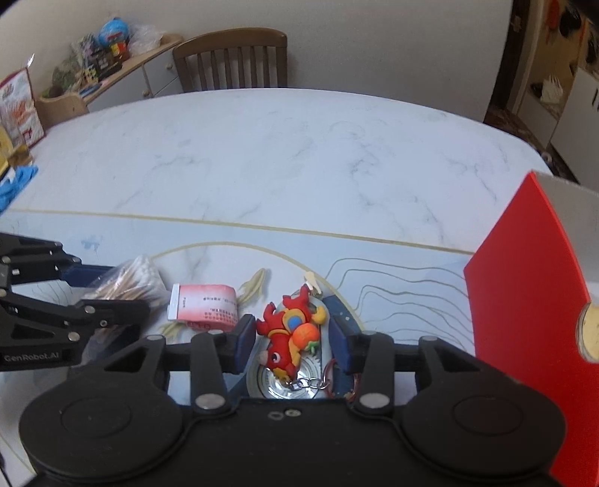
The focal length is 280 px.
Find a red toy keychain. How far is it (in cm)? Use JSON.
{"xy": [292, 330], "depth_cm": 14.0}
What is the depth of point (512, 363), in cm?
11.7
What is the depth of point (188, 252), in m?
0.228
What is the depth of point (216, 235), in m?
0.237
